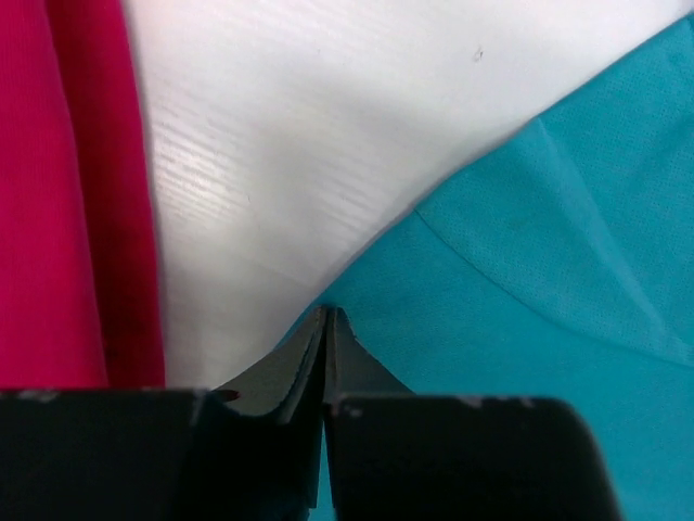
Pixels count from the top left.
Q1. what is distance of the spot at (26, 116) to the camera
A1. 113 millimeters

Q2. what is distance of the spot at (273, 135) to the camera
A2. 137 millimeters

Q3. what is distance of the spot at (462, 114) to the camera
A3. 145 millimeters

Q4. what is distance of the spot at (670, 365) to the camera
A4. 171 millimeters

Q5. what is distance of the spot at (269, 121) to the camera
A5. 136 millimeters

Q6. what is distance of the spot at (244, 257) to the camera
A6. 143 millimeters

